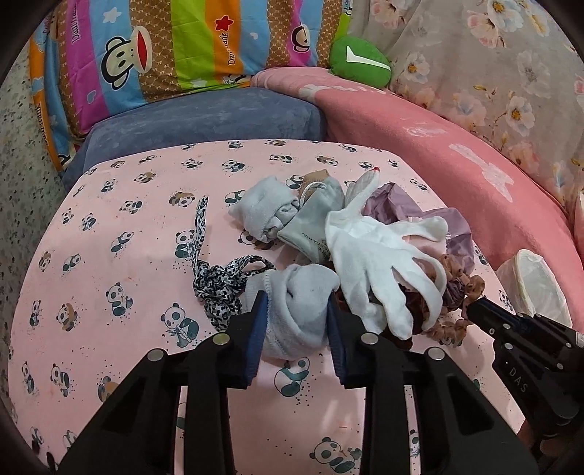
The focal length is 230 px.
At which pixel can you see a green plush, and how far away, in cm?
(360, 62), 85.0 cm

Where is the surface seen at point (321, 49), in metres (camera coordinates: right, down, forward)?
(0.121, -0.953, 0.824)

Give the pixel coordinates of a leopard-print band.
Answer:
(215, 281)

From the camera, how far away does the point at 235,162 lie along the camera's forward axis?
30.7 centimetres

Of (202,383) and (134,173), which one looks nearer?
(202,383)

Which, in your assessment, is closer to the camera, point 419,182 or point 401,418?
point 401,418

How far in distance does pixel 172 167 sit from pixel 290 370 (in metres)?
0.313

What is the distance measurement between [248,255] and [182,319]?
83 millimetres

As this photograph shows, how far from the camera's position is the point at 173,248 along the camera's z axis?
0.641 ft

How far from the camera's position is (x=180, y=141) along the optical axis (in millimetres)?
409

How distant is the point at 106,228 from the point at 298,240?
0.235 m

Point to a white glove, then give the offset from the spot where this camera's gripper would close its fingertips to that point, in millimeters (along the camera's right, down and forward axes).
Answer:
(380, 263), offset (54, -19, 9)

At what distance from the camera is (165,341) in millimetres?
138

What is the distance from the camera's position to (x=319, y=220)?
195mm

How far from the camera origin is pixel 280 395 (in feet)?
0.420

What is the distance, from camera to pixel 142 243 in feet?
0.636

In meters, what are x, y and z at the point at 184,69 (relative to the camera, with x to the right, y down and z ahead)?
(-0.395, -0.594, 0.542)

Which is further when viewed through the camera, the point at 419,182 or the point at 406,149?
the point at 406,149

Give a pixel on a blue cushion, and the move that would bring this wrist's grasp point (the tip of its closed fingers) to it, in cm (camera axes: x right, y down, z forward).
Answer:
(204,117), offset (-23.2, -34.1, 34.0)

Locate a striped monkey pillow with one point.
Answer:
(164, 48)

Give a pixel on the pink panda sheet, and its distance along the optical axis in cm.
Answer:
(110, 227), 20.1 cm

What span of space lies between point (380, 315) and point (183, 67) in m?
0.884

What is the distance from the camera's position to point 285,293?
4.45 inches
